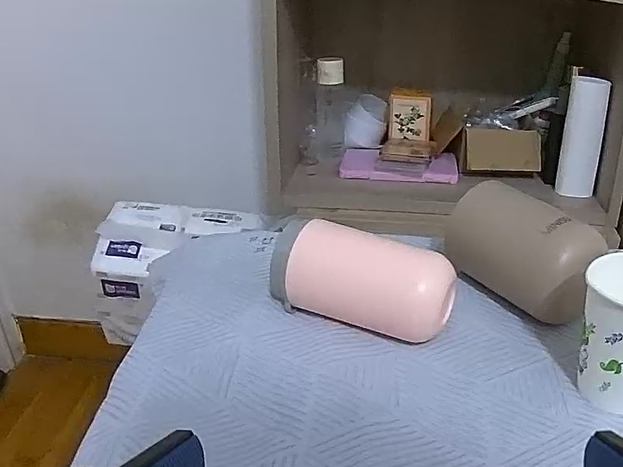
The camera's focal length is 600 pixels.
<question>Give your best guess for how wide the pink cup is. Reply in plain English.</question>
<answer>The pink cup is roughly 2.3 inches across.</answer>
<question>Which of the two, the white paper roll seen at (x=590, y=94) or the pink cup, is further from the camera? Reply in plain English.</question>
<answer>Comparing the white paper roll seen at (x=590, y=94) with the pink cup, the object at greater depth is the white paper roll.</answer>
<question>How long is the pink cup? Reply in plain English.</question>
<answer>The longest visible dimension of the pink cup is 4.8 inches.</answer>
